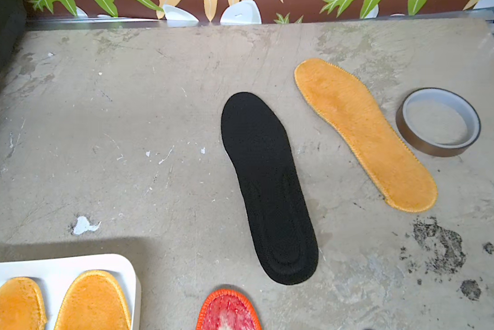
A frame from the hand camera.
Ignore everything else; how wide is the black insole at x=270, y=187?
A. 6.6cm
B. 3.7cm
A. 6.6cm
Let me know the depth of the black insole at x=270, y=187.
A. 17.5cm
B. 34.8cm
B. 34.8cm
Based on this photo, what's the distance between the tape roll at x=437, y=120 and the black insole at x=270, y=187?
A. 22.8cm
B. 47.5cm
A. 22.8cm
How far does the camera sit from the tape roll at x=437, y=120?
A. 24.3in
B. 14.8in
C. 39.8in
B. 14.8in
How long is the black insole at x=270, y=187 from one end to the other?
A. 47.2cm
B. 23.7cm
B. 23.7cm
